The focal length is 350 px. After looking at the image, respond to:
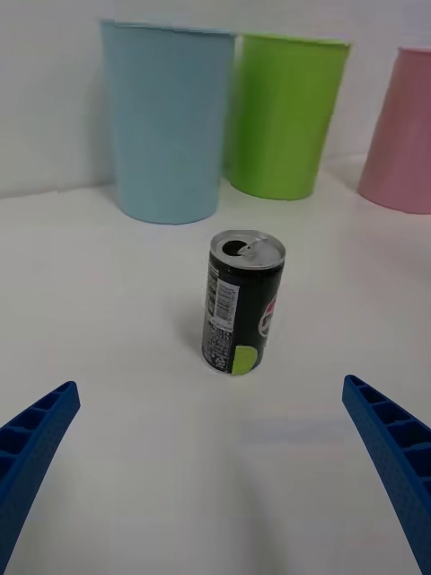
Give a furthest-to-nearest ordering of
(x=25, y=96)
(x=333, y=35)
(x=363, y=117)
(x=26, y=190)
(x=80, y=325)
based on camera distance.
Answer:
(x=363, y=117)
(x=333, y=35)
(x=26, y=190)
(x=25, y=96)
(x=80, y=325)

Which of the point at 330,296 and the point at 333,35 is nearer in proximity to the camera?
the point at 330,296

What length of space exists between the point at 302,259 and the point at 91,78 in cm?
38.9

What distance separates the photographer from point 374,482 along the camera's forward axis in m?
0.217

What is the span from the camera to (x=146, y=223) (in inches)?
19.18

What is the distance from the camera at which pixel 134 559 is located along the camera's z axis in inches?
7.00

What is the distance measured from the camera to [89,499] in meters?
0.199

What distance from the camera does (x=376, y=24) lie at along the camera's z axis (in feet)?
2.220

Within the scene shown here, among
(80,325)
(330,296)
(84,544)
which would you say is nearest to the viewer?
(84,544)

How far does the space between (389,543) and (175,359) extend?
180mm

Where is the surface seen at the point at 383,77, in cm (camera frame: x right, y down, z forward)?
(36.9, -46.0, 76.0)

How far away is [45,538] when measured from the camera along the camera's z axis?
0.183 meters

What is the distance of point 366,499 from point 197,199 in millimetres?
386

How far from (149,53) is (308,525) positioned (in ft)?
1.410

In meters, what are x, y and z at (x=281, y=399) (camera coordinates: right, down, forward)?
(0.050, 0.082, 0.264)

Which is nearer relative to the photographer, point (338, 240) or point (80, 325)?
point (80, 325)

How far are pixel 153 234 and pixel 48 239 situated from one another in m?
0.129

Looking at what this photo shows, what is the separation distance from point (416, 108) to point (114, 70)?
431 millimetres

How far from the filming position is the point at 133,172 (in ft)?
1.484

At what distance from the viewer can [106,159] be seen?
566mm

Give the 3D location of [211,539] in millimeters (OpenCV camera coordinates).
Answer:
(-1, 134, 187)

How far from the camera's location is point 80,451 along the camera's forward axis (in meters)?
0.222
